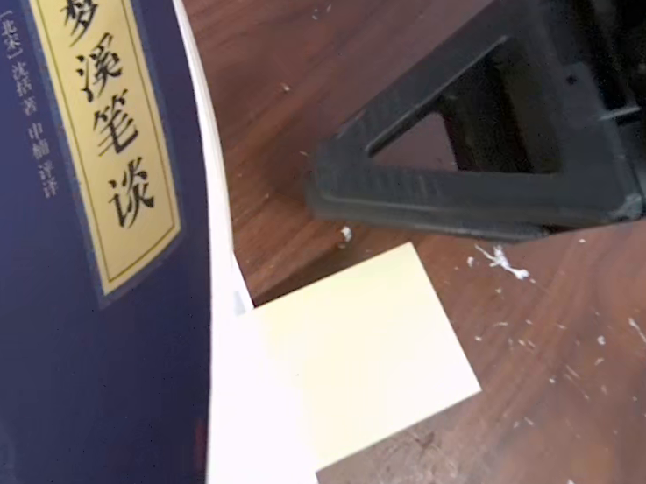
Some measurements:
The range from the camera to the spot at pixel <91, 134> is 5.6 inches.
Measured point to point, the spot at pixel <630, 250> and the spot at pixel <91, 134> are 10.4 inches apart.
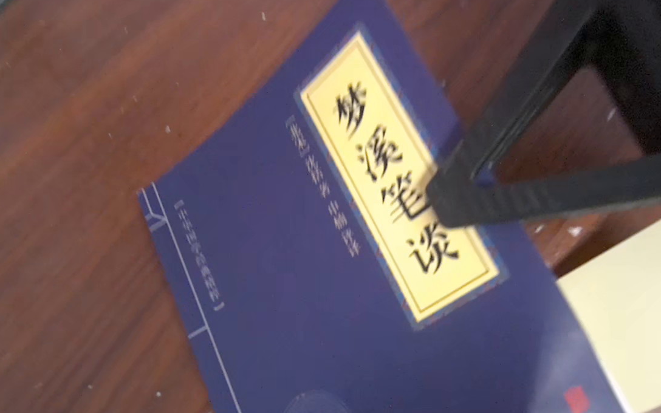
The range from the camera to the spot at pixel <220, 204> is 7.2 inches.
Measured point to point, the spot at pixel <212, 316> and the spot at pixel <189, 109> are 3.8 inches apart.
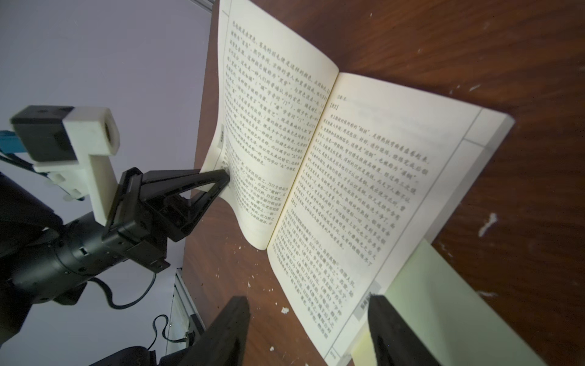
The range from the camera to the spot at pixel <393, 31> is 6.1 inches.
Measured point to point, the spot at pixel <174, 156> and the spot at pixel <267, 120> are 20.2 inches apart.
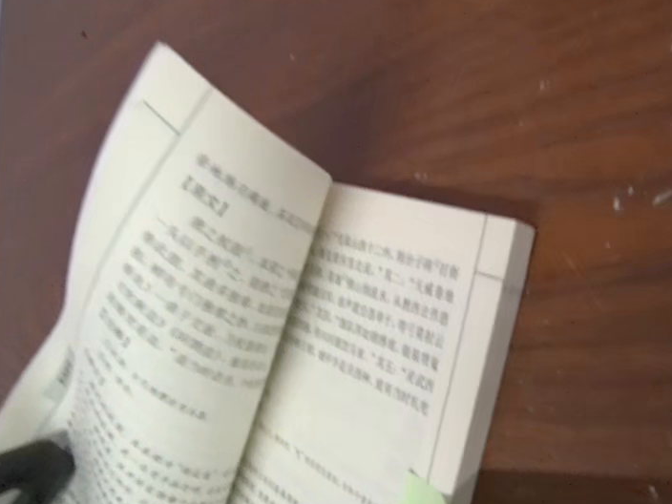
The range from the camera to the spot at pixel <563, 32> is 6.5 inches.
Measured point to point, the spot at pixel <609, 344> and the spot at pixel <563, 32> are 3.0 inches apart.
